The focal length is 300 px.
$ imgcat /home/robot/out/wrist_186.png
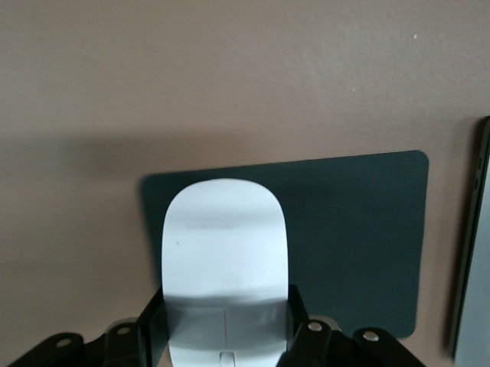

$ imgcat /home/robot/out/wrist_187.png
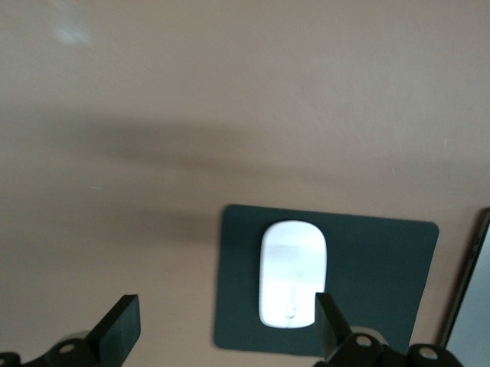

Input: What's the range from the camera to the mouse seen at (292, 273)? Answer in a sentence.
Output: The camera depth at the mouse seen at (292, 273) is 10.9 inches.
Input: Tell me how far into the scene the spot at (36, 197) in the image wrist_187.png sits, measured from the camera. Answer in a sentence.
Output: The camera depth at the spot at (36, 197) in the image wrist_187.png is 10.9 inches.
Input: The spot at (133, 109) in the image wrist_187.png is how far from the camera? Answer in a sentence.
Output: From where the picture was taken, the spot at (133, 109) in the image wrist_187.png is about 10.0 inches away.
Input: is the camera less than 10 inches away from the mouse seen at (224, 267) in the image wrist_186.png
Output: Yes
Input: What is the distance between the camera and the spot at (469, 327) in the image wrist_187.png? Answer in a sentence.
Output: In camera coordinates, the spot at (469, 327) in the image wrist_187.png has a depth of 12.0 inches.
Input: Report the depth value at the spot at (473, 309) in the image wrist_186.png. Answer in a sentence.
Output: The depth of the spot at (473, 309) in the image wrist_186.png is 9.5 inches.
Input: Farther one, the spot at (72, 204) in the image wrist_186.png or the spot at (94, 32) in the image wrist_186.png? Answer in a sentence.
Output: Comparing the spot at (94, 32) in the image wrist_186.png and the spot at (72, 204) in the image wrist_186.png, the more distant object is the spot at (72, 204) in the image wrist_186.png.
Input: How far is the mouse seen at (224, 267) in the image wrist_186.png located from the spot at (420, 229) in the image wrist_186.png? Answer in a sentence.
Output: The distance from the mouse seen at (224, 267) in the image wrist_186.png to the spot at (420, 229) in the image wrist_186.png is 6.5 inches.
